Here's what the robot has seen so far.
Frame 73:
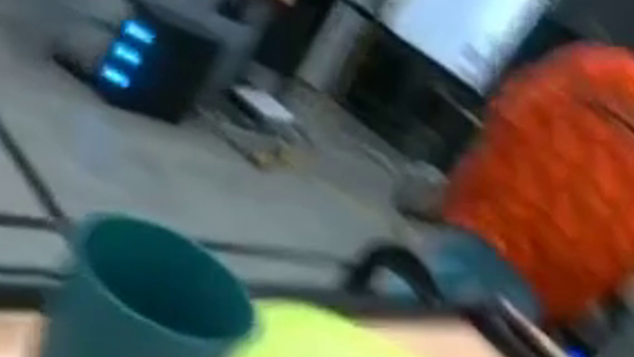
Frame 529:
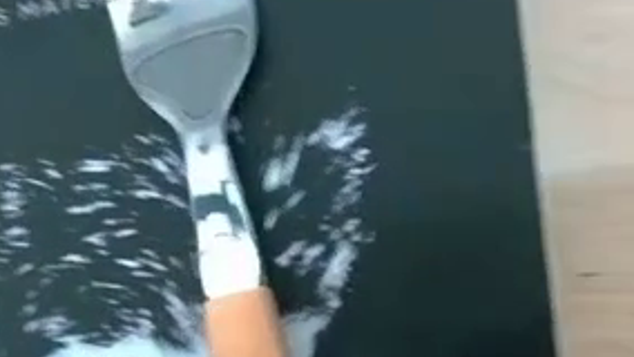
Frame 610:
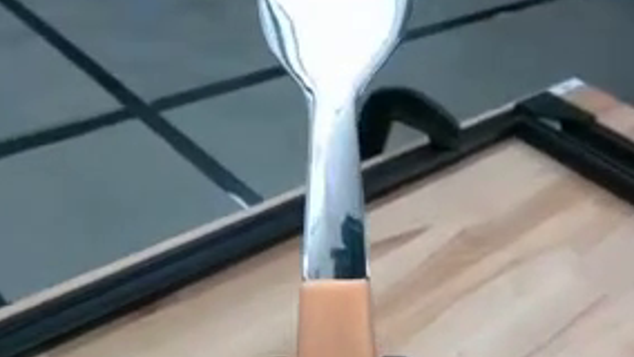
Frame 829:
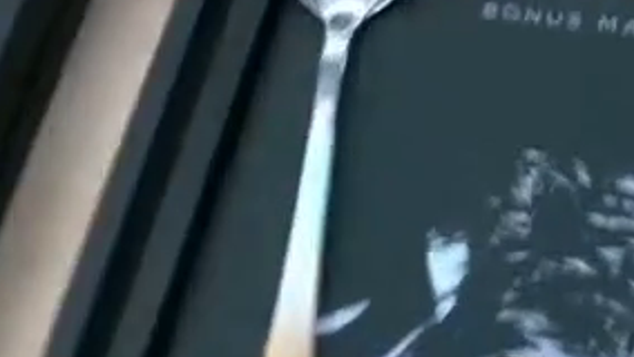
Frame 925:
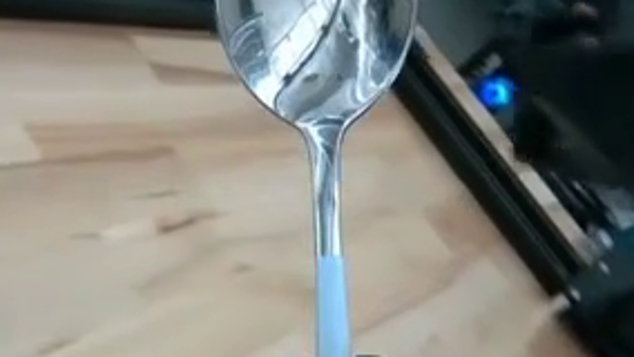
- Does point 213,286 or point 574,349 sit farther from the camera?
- point 574,349
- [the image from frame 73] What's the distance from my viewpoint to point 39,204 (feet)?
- 7.4 feet
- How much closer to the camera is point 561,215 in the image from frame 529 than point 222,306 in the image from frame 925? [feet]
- 0.8 feet
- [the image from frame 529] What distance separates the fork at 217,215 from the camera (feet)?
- 0.3 feet
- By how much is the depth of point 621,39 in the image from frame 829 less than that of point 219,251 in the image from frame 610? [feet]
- 1.2 feet
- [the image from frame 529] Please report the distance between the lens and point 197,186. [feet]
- 0.4 feet
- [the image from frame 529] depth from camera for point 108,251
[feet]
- 0.4 feet
